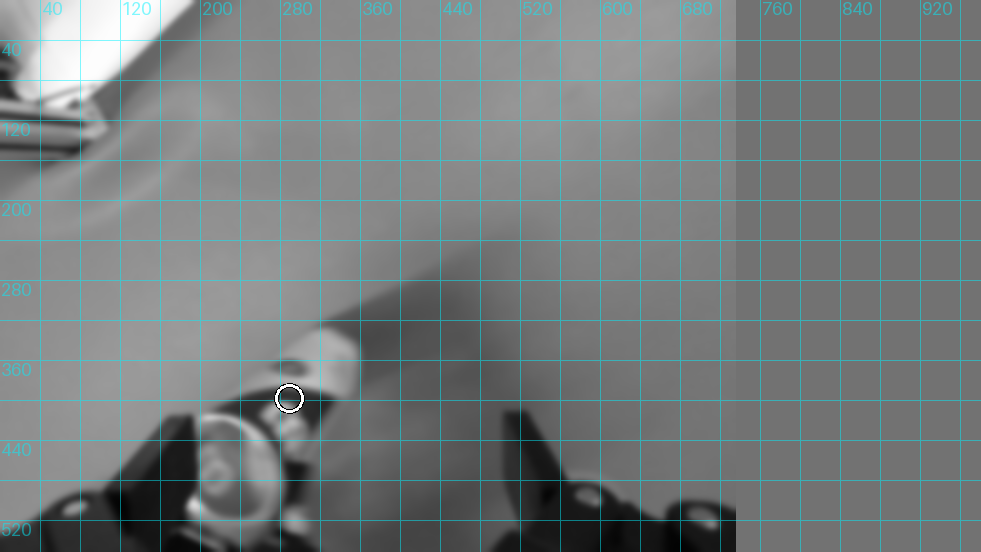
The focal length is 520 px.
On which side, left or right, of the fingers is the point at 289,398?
Left.
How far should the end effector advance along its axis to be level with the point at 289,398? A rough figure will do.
19 centimeters.
